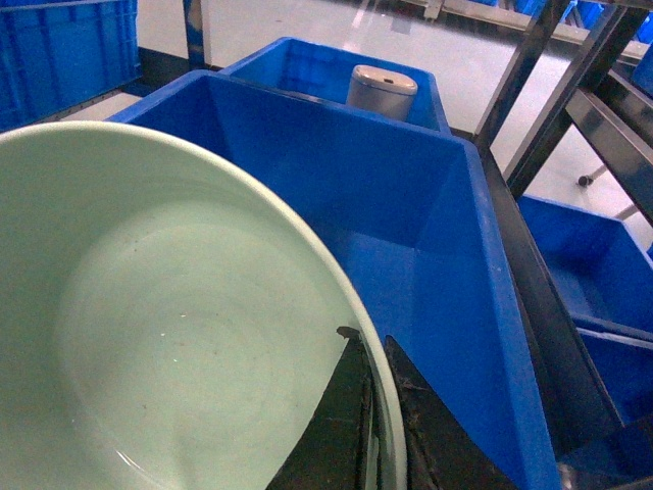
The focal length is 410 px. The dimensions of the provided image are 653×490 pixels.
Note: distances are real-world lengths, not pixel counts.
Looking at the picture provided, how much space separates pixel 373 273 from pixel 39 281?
0.45 meters

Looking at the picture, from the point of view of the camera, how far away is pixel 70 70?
2.388ft

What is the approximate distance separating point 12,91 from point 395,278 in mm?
644

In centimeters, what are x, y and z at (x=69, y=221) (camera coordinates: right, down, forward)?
(-6.7, -0.8, 10.2)

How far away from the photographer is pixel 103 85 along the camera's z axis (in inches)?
32.46

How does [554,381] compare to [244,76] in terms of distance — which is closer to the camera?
[554,381]

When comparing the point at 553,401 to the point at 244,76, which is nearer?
the point at 553,401

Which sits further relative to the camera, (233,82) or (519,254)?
(519,254)

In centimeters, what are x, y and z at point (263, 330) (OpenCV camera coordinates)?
(-1.9, 2.1, 10.9)

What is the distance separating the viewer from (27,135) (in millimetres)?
72

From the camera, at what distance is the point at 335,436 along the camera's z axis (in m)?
0.07

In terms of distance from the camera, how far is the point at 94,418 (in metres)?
0.12

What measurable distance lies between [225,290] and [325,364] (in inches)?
1.37

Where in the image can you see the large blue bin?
(450,266)

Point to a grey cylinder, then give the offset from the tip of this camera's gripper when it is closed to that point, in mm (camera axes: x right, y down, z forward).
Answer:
(382, 92), offset (82, -333, 680)

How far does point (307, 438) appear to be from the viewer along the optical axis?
0.216ft

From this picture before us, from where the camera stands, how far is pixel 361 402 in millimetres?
73

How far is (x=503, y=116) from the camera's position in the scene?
87.5cm

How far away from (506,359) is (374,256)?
330 millimetres
